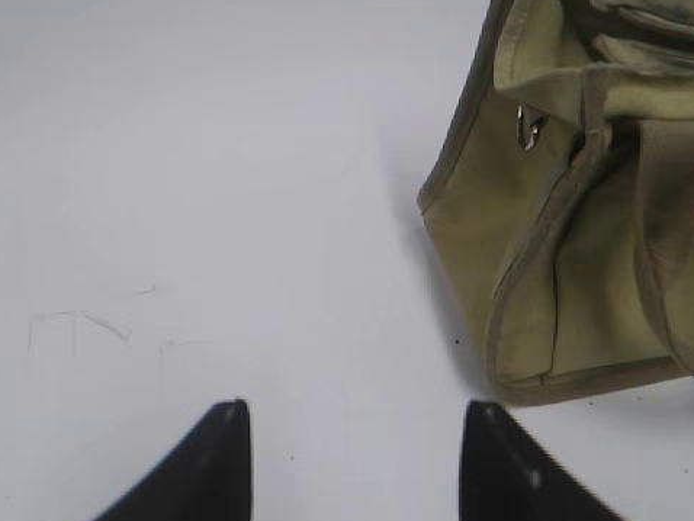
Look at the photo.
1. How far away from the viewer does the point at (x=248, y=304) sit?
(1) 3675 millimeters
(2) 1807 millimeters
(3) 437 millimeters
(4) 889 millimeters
3
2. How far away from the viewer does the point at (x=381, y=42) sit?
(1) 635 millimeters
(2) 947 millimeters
1
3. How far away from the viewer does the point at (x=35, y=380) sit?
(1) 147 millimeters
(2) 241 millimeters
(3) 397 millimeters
3
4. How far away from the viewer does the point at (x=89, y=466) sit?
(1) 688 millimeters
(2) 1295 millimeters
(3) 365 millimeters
3
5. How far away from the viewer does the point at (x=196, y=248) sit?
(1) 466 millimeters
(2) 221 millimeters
1
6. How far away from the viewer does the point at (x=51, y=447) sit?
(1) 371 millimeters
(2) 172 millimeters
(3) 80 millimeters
1
